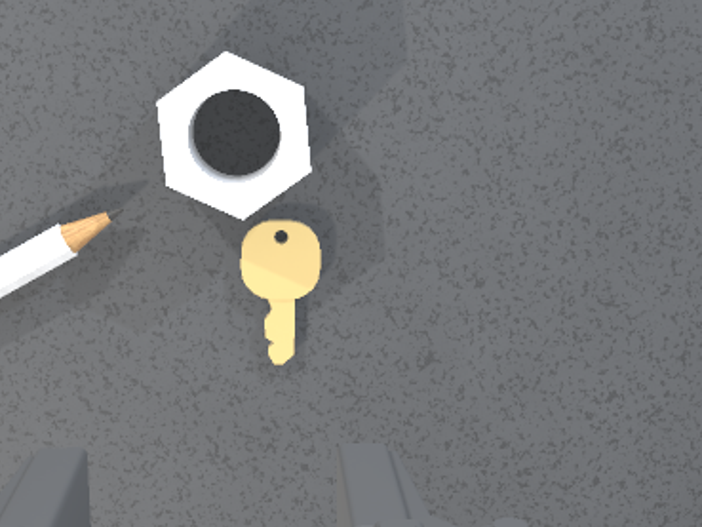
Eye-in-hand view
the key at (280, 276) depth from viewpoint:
30.2 centimetres
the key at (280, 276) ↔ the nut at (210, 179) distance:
3.9 centimetres
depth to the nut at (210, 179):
27.8 centimetres
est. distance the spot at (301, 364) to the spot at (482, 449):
6.0 centimetres
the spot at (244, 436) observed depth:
31.4 centimetres
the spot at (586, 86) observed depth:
30.2 centimetres
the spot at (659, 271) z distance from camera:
31.3 centimetres
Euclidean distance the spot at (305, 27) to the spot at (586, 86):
8.0 centimetres
